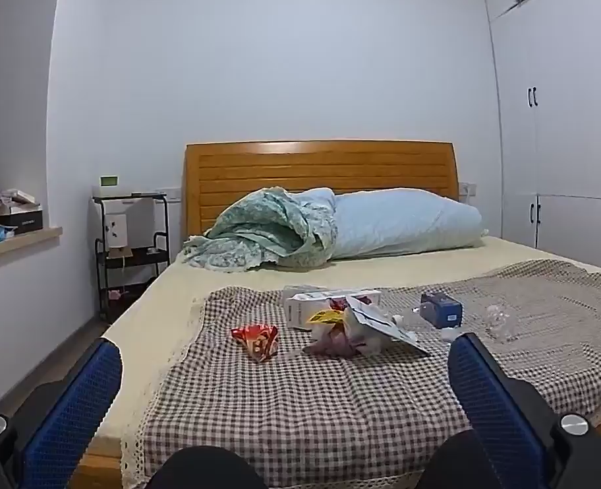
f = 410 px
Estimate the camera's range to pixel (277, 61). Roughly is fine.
240 centimetres

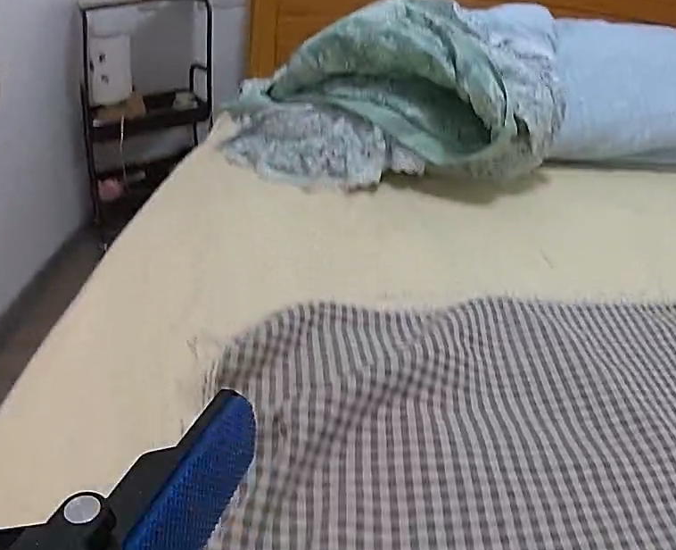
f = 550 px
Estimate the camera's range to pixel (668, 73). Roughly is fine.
102 centimetres

